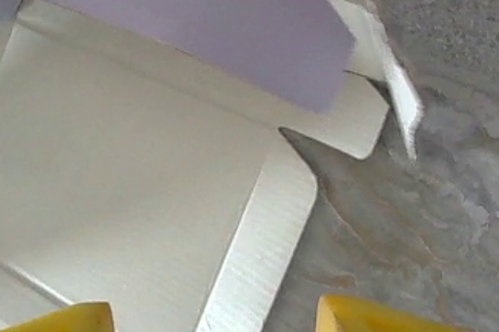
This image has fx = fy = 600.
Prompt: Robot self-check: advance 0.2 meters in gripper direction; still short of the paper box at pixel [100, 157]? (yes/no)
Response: Yes

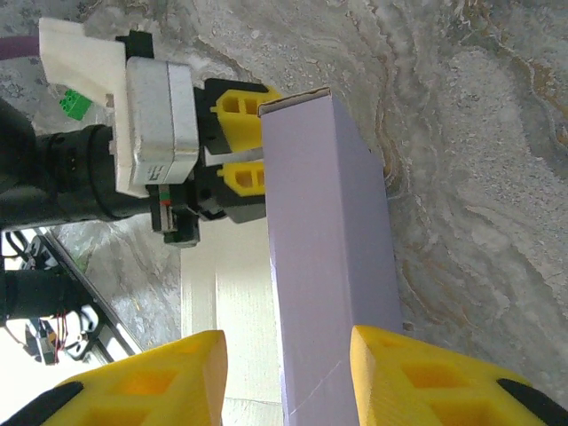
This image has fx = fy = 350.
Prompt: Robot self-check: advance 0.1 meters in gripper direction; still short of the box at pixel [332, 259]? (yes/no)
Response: No

